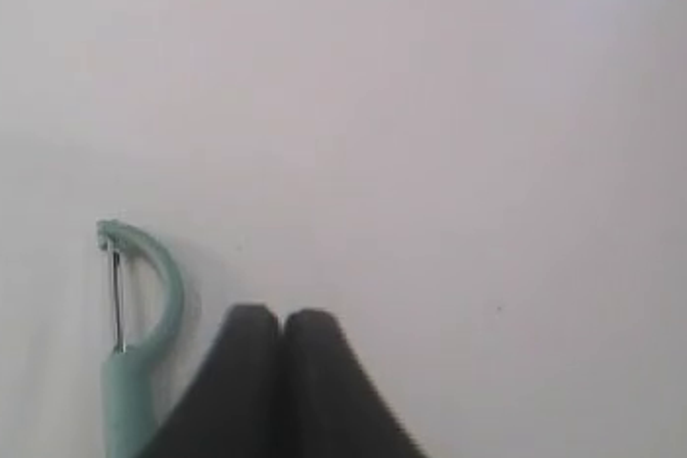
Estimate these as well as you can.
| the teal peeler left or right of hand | left |
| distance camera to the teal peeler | 349 millimetres |
